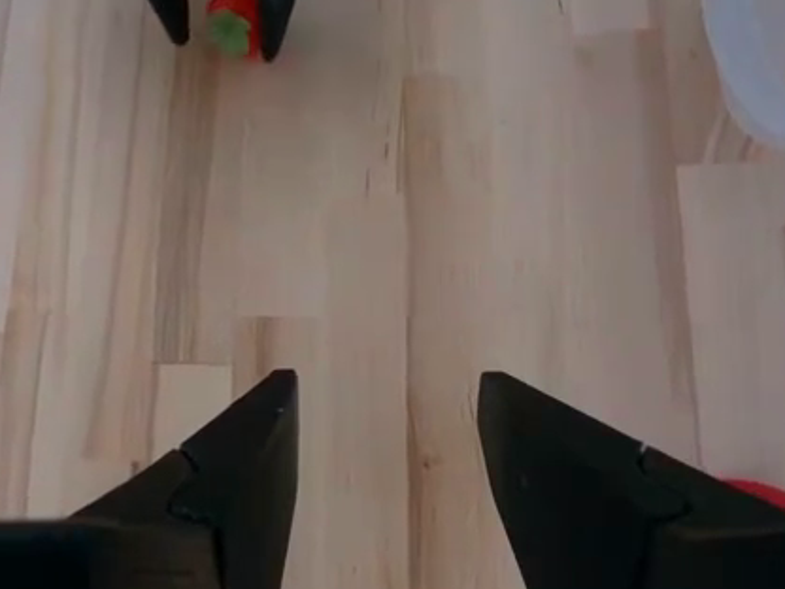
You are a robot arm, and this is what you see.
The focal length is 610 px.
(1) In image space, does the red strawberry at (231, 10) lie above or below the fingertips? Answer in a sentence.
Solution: In the picture, the red strawberry at (231, 10) is above the fingertips.
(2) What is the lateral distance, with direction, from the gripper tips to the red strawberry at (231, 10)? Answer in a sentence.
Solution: The left/right gap between the gripper fingers and the red strawberry at (231, 10) measures 2.7 in to the left.
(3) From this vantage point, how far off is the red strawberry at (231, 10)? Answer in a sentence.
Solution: The camera sees the red strawberry at (231, 10) at a depth of 13.1 in.
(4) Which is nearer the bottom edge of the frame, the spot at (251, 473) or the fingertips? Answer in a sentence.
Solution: The spot at (251, 473) is closer to the bottom edge than the fingertips.
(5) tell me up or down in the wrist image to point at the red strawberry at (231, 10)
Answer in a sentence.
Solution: In the wrist camera frame, the gripper points at the red strawberry at (231, 10) by going up.
